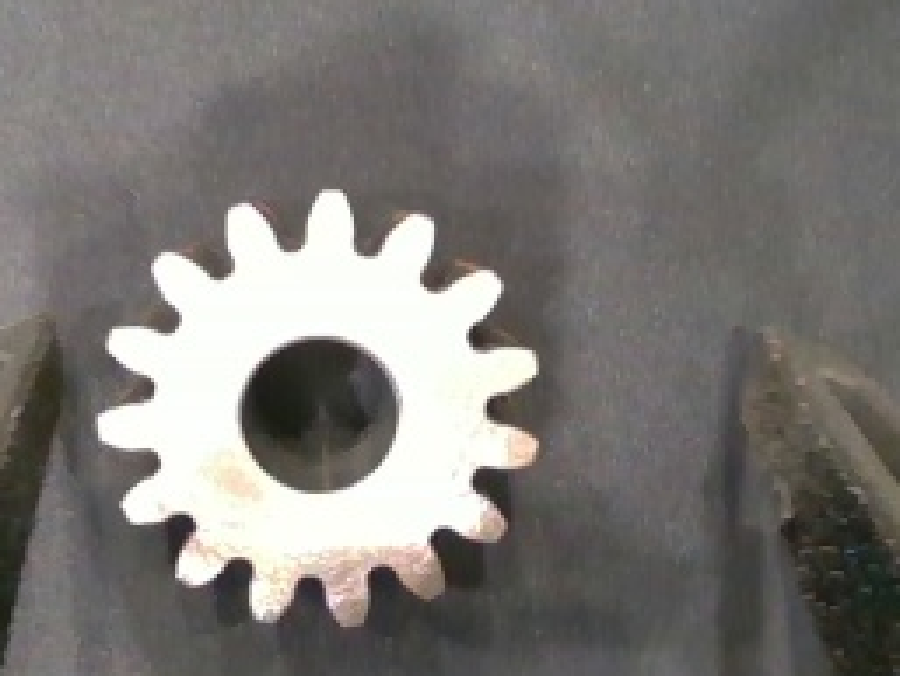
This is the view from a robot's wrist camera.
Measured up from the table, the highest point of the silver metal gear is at 0.028 meters.
